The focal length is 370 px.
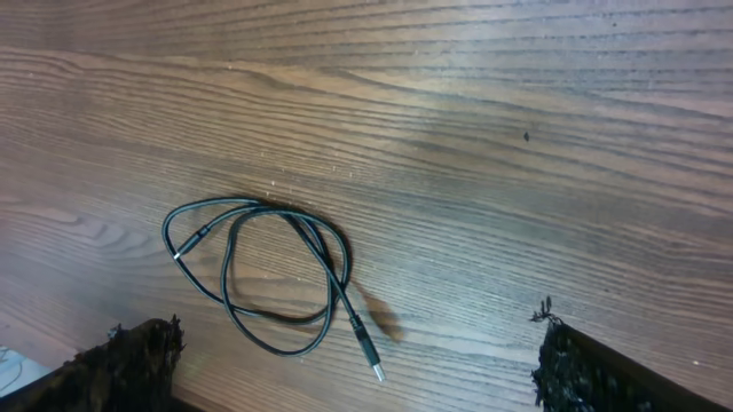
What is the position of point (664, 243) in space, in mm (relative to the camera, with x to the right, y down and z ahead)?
(162, 21, 197)

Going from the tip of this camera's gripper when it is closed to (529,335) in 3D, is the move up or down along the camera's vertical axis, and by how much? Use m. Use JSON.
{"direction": "down", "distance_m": 0.051}

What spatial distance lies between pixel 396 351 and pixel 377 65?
20.8 cm

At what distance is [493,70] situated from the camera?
20.2 cm

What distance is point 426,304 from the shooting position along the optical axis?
26.3 centimetres

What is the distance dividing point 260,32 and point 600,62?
0.662 ft

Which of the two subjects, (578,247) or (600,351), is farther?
(578,247)

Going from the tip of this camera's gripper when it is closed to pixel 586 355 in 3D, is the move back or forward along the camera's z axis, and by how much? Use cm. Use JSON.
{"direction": "back", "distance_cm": 1.8}

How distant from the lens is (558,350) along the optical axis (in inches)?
3.43

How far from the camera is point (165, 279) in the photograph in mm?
364

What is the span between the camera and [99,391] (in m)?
0.07

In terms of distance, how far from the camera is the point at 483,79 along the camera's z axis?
0.20m

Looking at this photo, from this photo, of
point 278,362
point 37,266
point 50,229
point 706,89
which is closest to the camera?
point 706,89

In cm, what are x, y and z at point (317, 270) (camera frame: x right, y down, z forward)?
(-3.5, 5.2, 29.0)

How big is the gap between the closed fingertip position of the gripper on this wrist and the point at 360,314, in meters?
0.20

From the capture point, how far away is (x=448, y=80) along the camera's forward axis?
21.2 centimetres

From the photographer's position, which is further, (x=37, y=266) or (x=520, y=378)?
(x=37, y=266)

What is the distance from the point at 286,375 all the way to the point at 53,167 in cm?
31.7

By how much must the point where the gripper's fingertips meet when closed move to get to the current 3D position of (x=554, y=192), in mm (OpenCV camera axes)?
(109, -41, 115)

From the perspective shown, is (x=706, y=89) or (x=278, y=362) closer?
(x=706, y=89)

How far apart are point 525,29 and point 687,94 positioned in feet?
0.27

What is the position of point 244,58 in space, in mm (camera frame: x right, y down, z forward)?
(-82, -101, 257)

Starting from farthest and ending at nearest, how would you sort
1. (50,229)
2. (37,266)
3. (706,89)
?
(37,266), (50,229), (706,89)

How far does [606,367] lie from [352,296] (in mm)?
225

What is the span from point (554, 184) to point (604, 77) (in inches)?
2.34

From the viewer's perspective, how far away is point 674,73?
174 mm

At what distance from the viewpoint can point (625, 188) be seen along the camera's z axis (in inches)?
7.71
